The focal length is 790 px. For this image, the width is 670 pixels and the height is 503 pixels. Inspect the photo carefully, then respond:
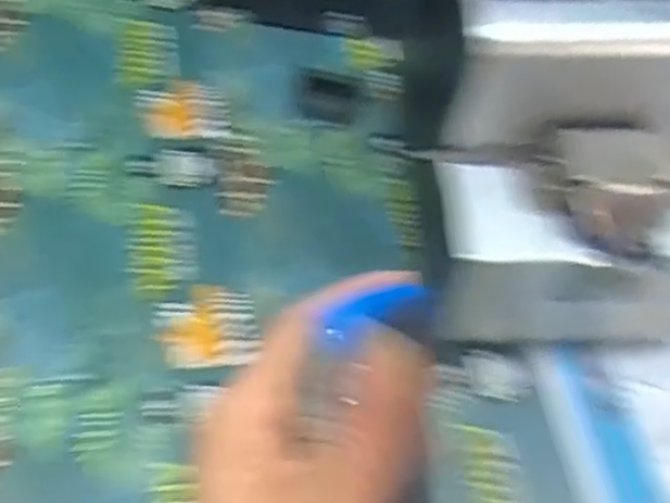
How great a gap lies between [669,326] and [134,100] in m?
0.318

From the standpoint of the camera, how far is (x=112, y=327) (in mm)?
388

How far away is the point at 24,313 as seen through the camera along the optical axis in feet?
1.276

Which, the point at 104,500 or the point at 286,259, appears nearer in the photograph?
the point at 104,500

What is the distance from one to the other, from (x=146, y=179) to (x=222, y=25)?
13.5cm

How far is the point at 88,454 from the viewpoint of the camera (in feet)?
1.145

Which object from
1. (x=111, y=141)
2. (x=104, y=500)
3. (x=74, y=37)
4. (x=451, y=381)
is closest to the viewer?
(x=104, y=500)

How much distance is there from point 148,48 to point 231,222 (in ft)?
0.460

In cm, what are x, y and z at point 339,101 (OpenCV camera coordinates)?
(0.2, -9.1, 48.5)

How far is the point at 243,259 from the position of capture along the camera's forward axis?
0.422 metres

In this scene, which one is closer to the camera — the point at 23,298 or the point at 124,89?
the point at 23,298

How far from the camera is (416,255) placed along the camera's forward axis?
1.378ft

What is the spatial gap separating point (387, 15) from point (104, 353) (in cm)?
31.0

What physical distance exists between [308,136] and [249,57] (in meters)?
0.073

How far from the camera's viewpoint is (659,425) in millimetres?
384

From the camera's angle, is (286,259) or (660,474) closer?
(660,474)

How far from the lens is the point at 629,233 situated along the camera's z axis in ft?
1.116

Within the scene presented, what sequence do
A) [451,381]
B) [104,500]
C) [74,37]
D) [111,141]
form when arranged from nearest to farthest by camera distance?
[104,500], [451,381], [111,141], [74,37]

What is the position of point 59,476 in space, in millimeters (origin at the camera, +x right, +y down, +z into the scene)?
(-124, 101, 345)

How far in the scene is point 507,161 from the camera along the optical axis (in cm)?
34.9

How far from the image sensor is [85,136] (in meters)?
0.452

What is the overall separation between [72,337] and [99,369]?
0.078 ft

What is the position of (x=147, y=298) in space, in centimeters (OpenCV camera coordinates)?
(-9.6, 2.4, 40.0)
